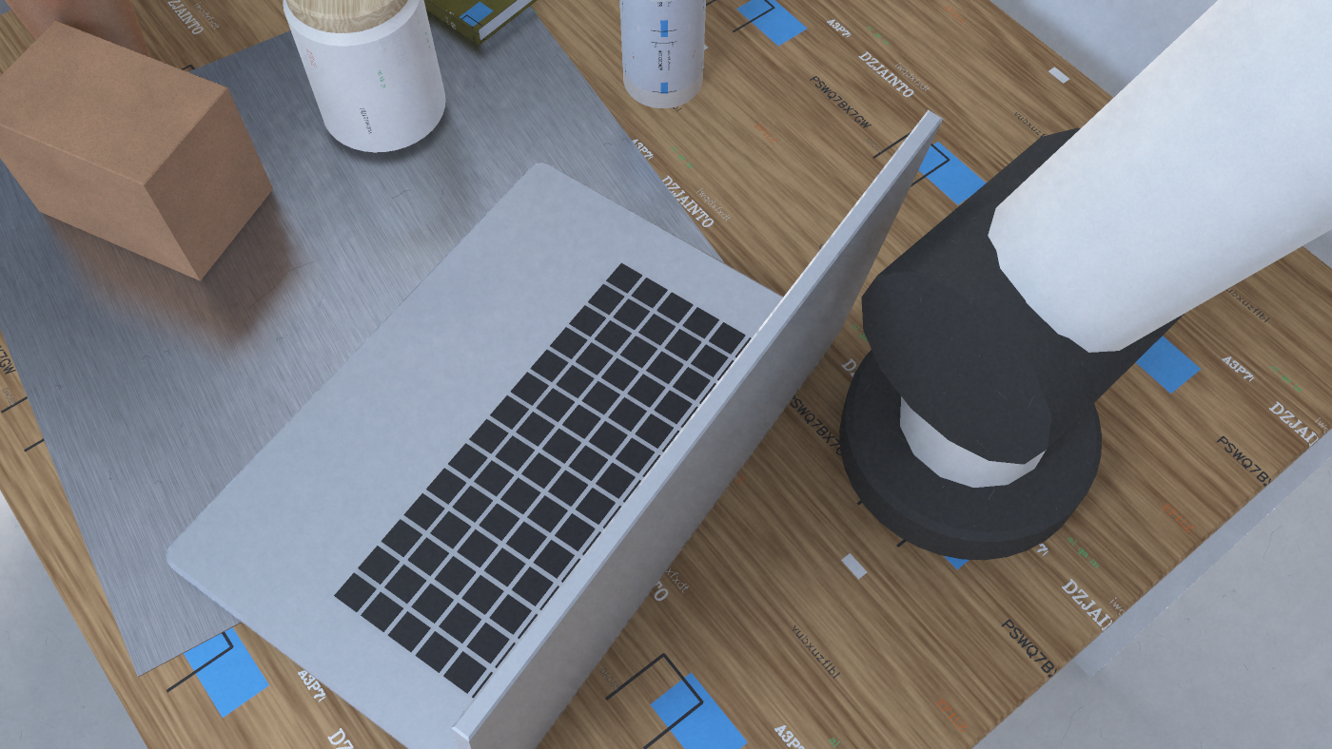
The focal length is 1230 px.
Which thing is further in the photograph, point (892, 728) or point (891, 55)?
point (891, 55)

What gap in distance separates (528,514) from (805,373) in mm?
177

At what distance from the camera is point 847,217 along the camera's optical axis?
1.741 ft

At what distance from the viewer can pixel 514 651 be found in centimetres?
43.7

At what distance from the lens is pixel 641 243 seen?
77.4 centimetres

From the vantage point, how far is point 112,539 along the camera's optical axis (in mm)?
690

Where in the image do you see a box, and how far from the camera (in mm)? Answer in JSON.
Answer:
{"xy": [129, 148], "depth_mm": 702}

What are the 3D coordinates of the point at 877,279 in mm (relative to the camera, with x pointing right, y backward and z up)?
(96, -558, 43)

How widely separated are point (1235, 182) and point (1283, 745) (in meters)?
1.278

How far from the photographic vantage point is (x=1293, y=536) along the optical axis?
156.9 centimetres

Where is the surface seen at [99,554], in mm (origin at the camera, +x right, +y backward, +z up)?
(-315, -685, -100)

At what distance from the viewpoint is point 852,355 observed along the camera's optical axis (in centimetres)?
74.9

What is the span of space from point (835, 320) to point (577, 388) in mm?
156

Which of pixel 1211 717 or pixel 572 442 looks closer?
pixel 572 442

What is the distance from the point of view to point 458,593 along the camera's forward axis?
66.1 cm

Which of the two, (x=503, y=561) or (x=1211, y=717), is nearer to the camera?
(x=503, y=561)

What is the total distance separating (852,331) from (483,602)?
10.92 inches

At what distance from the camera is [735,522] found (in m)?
0.696
